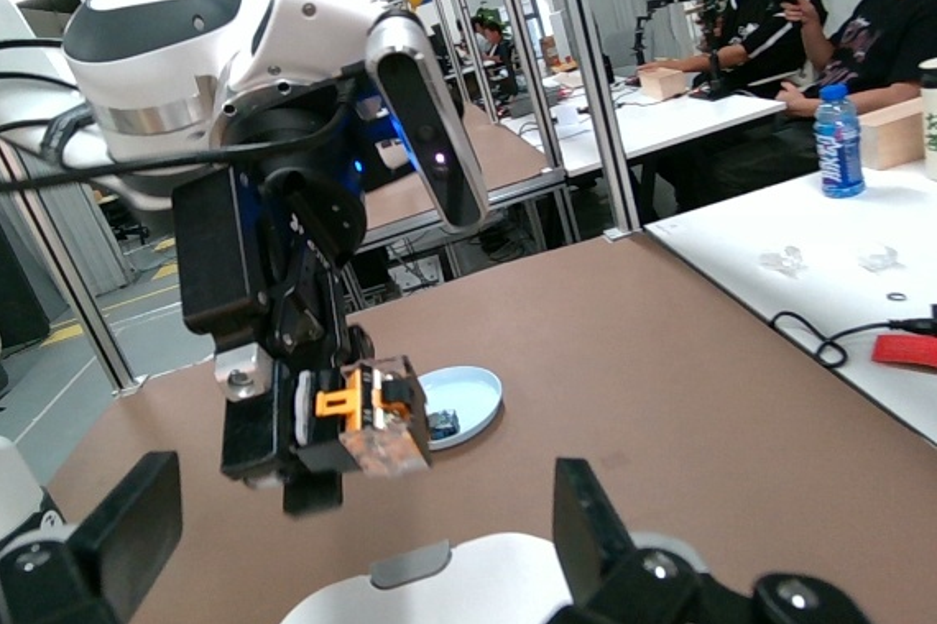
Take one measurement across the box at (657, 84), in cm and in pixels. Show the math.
Real size ≈ 17.9 cm
Endpoints: (641, 84), (684, 84)
Size in the image = 684 − 641 = 43 px
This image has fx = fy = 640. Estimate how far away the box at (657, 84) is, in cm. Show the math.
Depth = focal length × real size ÷ size in the image = 640 × 17.9 ÷ 43 = 266.4 cm
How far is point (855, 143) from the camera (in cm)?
117.8
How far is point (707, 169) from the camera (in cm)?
219.7
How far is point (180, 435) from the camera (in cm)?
112.3
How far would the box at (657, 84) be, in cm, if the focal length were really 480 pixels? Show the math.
Depth = focal length × real size ÷ size in the image = 480 × 17.9 ÷ 43 = 199.8 cm
